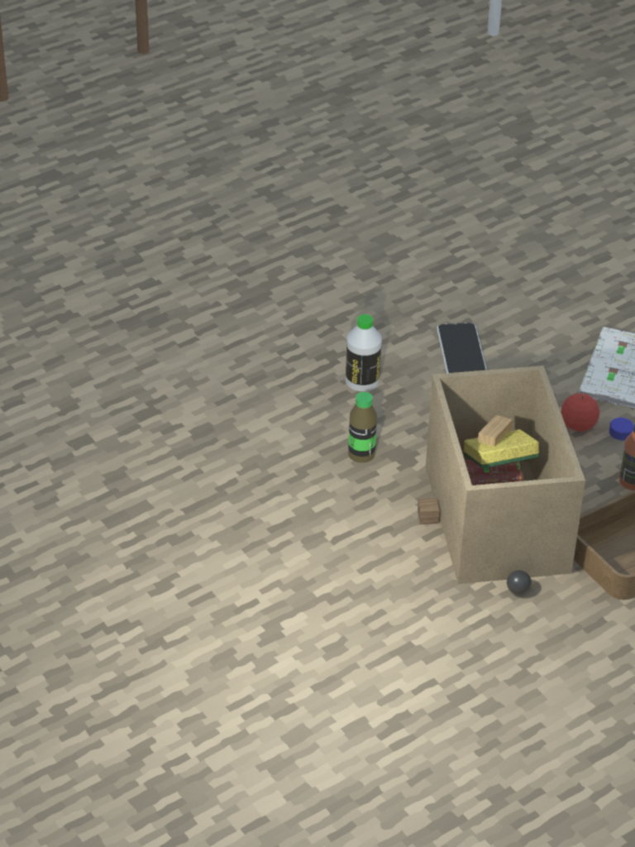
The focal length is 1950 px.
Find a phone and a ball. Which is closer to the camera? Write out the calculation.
Phone: pixel (460, 347), depth ~ 382.6 cm
Ball: pixel (518, 582), depth ~ 330.8 cm
Depths: 330.8 < 382.6
Closer: ball
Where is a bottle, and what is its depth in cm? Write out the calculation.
Pixel: (362, 429)
Edges: (349, 427), (375, 428)
Span in pixels = sqrt((375 - 349)**2 + (428 - 427)**2) = 26 px
Real span ~ 4.8 cm
Depth = focal length * real span / span in pixels = 1950 * 4.8 / 26 = 360.0 cm
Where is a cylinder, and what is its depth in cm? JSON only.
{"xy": [621, 428], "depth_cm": 363.5}
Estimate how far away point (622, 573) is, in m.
3.376
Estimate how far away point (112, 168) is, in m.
4.287
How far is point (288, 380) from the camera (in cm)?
375.5
